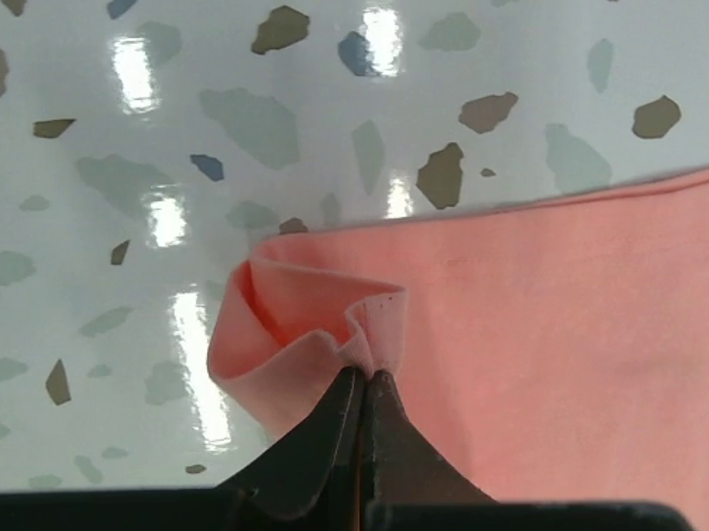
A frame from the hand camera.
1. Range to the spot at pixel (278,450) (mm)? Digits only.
91
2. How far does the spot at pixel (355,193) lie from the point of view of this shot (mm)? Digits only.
190
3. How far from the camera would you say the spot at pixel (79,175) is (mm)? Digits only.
180
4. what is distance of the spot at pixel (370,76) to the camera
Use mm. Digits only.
179
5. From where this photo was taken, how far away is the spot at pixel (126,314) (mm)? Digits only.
196
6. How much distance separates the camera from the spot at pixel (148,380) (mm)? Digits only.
205
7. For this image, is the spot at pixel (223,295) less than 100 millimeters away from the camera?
No.
